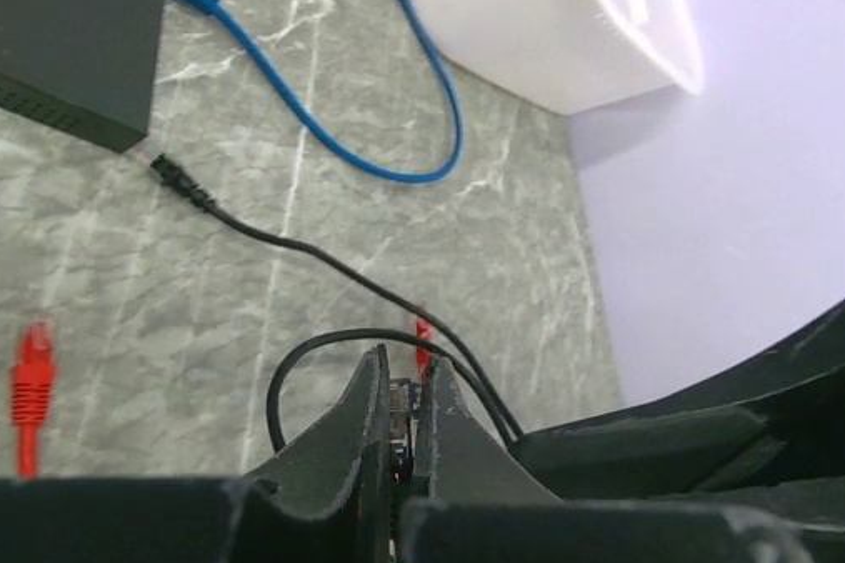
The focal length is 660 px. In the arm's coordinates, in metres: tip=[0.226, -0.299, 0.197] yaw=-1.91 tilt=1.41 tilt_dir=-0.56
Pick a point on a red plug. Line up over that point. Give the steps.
Red plug: pixel (34, 373)
Spot straight below the gripper: (44, 445)
Error right in the picture ≈ -0.015 m
Error up in the picture ≈ 0.023 m
Picture right, in the arm's axes = (cos(yaw), sin(yaw)) = (cos(-1.91), sin(-1.91)) = (-0.333, -0.943)
Picture up, in the arm's axes = (-sin(yaw), cos(yaw)) = (0.943, -0.333)
Move = error right × picture right + error up × picture up = -0.015 × (-0.333, -0.943) + 0.023 × (0.943, -0.333) = (0.027, 0.006) m
Target = tip + move = (0.226, -0.299) + (0.027, 0.006) = (0.253, -0.293) m
Length of the move = √(0.027² + 0.006²) = 0.028 m
Lined up to begin with (within 0.02 m)? 0.028 ≥ 0.02, so no
